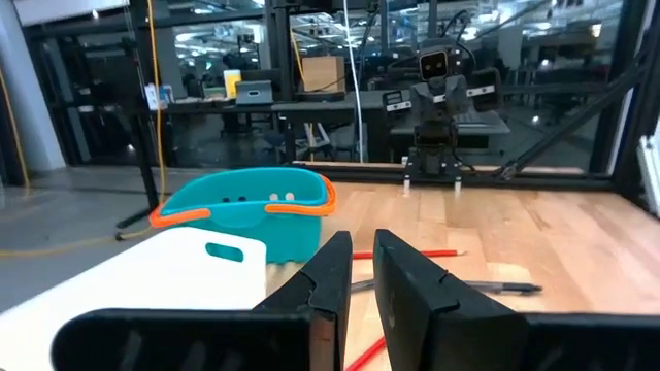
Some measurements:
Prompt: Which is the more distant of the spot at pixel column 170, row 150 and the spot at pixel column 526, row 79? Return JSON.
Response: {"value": "spot at pixel column 170, row 150"}

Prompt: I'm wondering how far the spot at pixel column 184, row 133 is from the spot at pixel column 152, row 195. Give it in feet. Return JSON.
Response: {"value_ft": 3.9}

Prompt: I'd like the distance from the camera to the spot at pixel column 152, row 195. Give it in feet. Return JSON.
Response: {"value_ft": 9.3}

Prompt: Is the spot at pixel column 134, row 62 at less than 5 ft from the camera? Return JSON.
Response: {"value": false}

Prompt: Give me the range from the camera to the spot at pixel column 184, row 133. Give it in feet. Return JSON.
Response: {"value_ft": 12.5}

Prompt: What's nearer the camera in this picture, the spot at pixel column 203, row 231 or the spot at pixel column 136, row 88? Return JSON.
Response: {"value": "spot at pixel column 203, row 231"}

